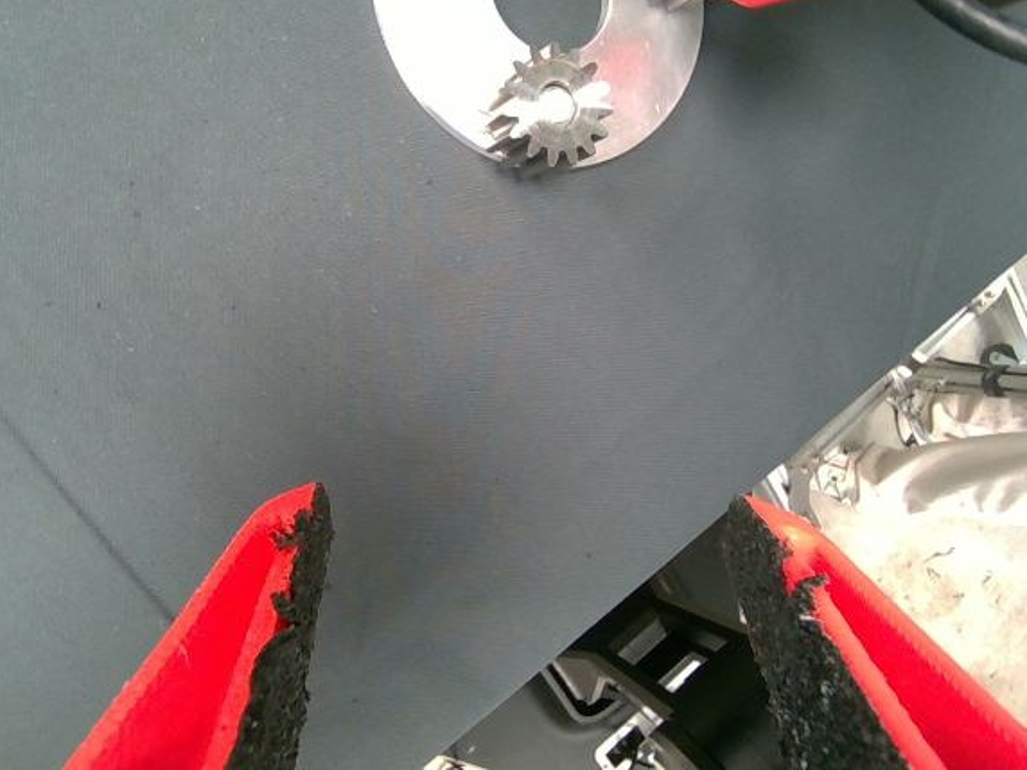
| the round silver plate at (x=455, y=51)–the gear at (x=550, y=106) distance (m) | 0.042 |
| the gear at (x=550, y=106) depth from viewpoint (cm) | 24.7 |
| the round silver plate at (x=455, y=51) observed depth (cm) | 25.4 |
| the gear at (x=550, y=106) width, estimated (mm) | 42 |
